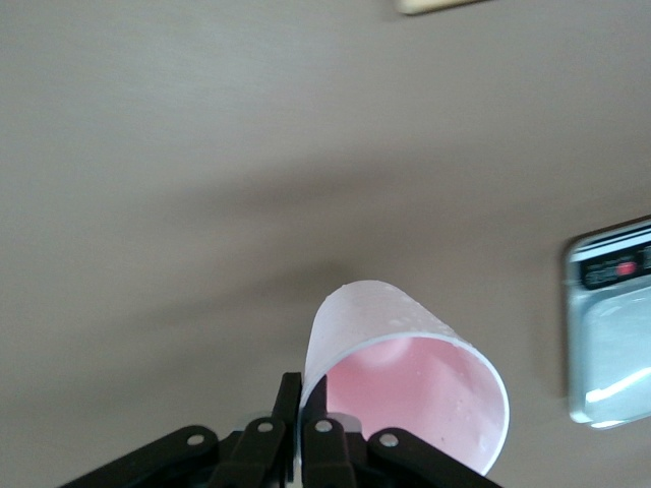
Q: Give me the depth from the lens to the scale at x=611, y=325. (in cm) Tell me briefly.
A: Approximately 35.0cm.
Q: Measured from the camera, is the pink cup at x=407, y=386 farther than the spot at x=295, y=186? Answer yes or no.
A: No
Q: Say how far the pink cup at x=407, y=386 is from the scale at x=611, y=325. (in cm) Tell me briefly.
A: ~26.2cm
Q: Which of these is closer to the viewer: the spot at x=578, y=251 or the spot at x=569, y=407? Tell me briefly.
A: It looks like the spot at x=578, y=251 is nearer.
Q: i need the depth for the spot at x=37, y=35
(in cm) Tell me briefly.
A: The camera is 24.9cm from the spot at x=37, y=35.
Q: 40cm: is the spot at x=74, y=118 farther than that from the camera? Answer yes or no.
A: No
